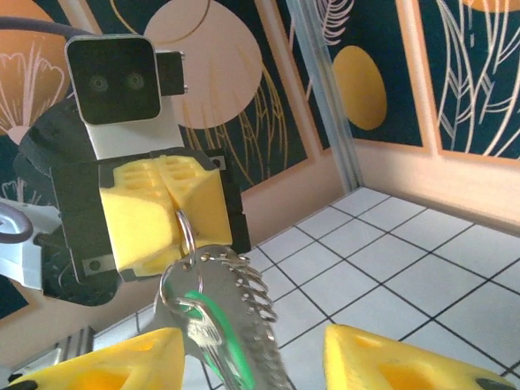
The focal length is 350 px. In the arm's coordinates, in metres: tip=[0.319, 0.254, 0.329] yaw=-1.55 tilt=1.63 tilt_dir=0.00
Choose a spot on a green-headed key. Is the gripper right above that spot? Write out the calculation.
Green-headed key: pixel (228, 349)
Where the gripper would land: below the image
Error right in the image ≈ -0.016 m
Error up in the image ≈ 0.024 m
Image right, in the arm's axes = (cos(yaw), sin(yaw)) = (cos(-1.55), sin(-1.55)) = (0.021, -1.000)
Image up, in the arm's axes = (-sin(yaw), cos(yaw)) = (1.000, 0.021)
Move = error right × image right + error up × image up = -0.016 × (0.021, -1.000) + 0.024 × (1.000, 0.021) = (0.024, 0.017) m
New position = tip + move = (0.319, 0.254) + (0.024, 0.017) = (0.343, 0.271) m
Length of the move = √(0.024² + 0.017²) = 0.029 m
Lined up (within 0.02 m)? 0.029 ≥ 0.02, so no
